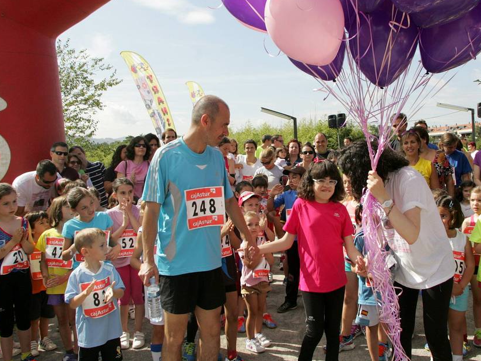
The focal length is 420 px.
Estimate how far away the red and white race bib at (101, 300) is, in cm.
297.5
